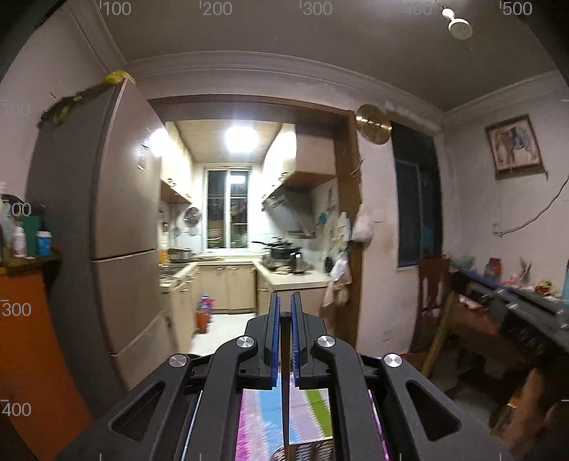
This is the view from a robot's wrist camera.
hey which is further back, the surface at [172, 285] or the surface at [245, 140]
The surface at [245, 140]
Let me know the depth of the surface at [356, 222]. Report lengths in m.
1.43 m
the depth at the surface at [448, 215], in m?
1.84 m
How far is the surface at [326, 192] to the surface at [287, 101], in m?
0.93 m
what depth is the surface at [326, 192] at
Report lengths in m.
1.99 m
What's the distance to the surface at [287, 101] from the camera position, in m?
1.32 m
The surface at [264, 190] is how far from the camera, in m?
3.17 m
